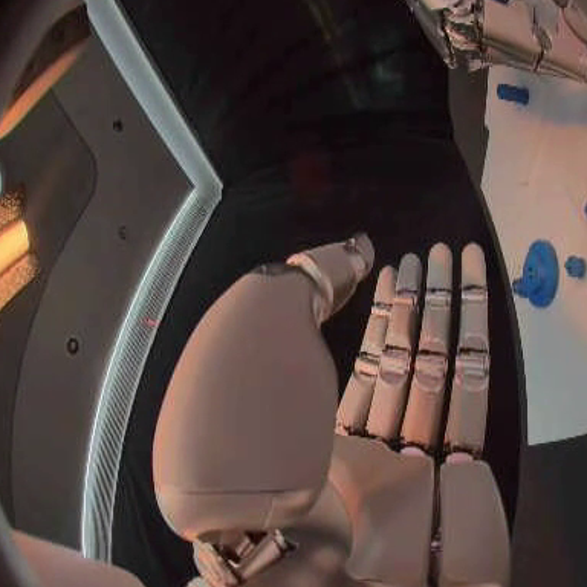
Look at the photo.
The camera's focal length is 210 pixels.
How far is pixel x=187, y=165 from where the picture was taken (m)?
1.744 metres
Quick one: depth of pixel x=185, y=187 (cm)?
172.3 centimetres
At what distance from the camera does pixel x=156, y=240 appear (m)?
1.459 metres
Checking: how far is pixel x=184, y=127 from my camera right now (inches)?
66.5 inches
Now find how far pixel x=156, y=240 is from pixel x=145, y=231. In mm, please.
107 millimetres
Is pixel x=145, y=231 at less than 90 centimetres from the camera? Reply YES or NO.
NO
